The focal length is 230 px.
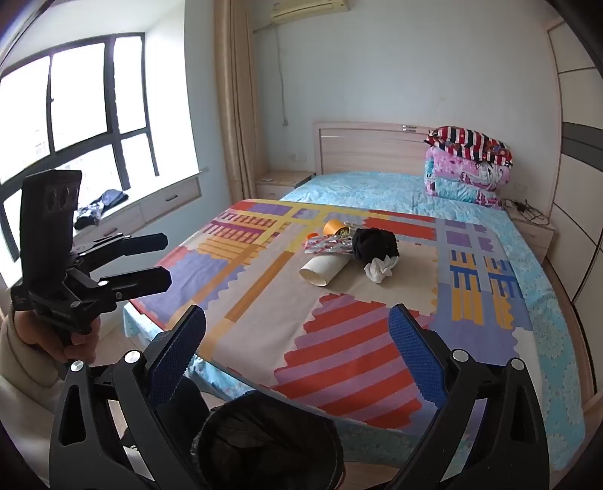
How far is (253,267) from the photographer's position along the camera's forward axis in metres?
0.446

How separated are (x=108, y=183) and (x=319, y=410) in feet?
7.558

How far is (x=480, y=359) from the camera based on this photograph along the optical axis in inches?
8.35

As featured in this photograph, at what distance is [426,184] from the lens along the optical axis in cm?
152.7

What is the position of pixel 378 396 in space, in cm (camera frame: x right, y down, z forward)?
(8.8, 17.0, 21.1)

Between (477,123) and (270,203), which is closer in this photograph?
(270,203)

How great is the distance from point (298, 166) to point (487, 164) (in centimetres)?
177.4

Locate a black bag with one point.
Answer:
(264, 449)

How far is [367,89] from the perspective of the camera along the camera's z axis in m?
1.594

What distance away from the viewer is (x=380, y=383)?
22.7 cm

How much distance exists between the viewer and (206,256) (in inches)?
19.51

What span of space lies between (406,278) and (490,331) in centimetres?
17.7

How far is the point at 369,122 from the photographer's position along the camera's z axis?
1.745 m

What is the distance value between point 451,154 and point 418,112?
570 millimetres

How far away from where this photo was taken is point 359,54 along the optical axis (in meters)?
1.439

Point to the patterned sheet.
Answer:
[339, 339]

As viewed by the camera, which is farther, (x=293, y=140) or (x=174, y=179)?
(x=293, y=140)

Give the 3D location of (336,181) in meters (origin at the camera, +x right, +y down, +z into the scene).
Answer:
(0.291, -0.536, 1.840)

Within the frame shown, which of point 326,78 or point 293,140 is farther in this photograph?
point 293,140
